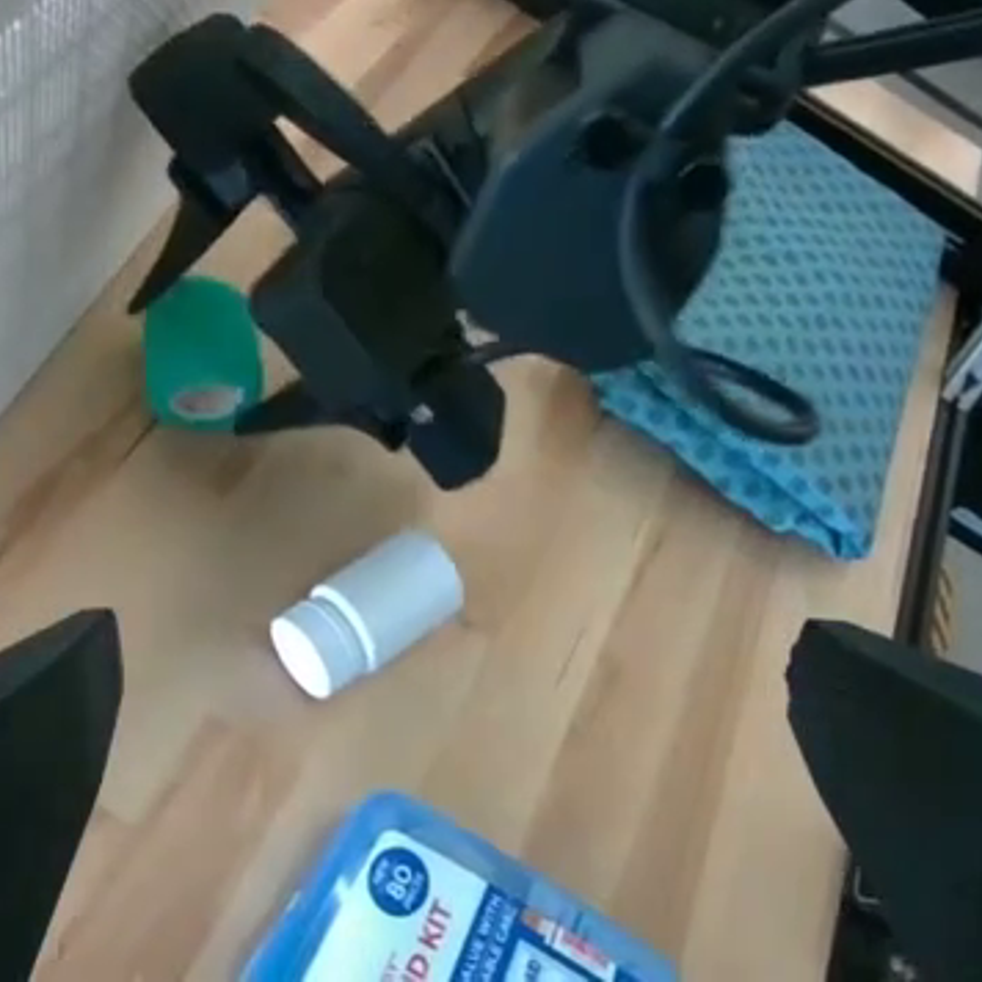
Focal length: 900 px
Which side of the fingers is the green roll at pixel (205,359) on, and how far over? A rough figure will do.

left 8 cm

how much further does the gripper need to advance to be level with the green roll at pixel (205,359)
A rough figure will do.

27 cm

